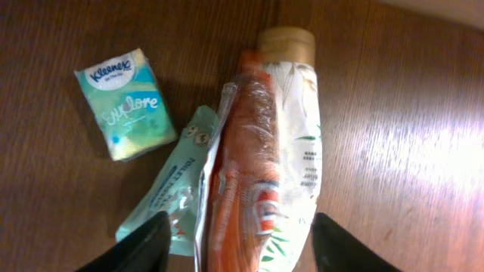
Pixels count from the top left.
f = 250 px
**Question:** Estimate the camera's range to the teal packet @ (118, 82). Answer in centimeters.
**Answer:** roughly 19.2 cm

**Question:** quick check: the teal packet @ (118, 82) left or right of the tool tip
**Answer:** left

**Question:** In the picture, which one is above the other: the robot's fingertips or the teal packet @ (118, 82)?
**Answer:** the teal packet @ (118, 82)

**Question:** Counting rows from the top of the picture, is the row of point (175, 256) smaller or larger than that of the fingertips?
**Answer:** larger

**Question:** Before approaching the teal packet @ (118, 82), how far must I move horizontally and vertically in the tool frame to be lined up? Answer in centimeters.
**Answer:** left by 9.6 cm, then up by 2.9 cm

